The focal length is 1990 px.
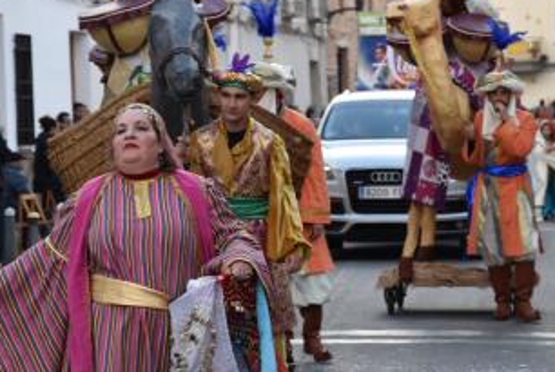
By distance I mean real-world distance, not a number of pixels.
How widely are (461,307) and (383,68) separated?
40.6 ft

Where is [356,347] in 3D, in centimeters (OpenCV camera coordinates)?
(55, 113, 1400)

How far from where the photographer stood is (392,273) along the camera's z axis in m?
15.8

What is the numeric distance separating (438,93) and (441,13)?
655 millimetres

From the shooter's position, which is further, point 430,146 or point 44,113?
point 44,113

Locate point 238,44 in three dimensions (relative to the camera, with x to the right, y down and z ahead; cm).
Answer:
(-92, -332, 4662)

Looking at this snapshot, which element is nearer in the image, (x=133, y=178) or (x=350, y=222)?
(x=133, y=178)

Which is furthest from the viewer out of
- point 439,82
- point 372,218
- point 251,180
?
point 372,218

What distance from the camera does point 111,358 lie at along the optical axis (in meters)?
7.16

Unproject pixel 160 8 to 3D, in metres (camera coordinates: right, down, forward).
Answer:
(-0.67, -1.02, 11.42)

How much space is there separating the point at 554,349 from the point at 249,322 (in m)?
6.72

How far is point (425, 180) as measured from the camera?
1537 cm

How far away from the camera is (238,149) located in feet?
34.0

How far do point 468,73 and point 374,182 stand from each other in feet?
20.2

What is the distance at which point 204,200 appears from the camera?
7312 millimetres

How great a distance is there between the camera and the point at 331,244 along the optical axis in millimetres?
22220

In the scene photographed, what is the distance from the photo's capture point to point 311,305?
13086mm

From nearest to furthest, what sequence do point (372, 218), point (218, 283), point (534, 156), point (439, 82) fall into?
point (218, 283) → point (439, 82) → point (372, 218) → point (534, 156)

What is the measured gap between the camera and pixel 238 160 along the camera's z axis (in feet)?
33.9

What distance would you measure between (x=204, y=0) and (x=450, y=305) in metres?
5.26

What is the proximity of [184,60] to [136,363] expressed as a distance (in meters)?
3.92

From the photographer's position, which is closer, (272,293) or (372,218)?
(272,293)

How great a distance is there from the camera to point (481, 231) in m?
15.3
